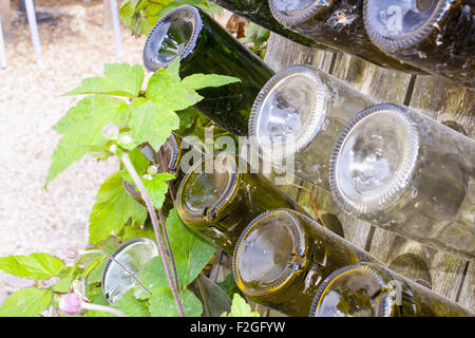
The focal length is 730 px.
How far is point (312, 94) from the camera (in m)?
0.687
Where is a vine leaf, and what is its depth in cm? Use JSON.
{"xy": [83, 130], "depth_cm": 67.1}
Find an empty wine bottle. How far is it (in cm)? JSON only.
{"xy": [288, 260], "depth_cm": 67.2}
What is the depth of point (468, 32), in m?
0.549
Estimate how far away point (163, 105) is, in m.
0.688
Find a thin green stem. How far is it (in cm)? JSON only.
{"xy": [156, 228], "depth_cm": 63.5}
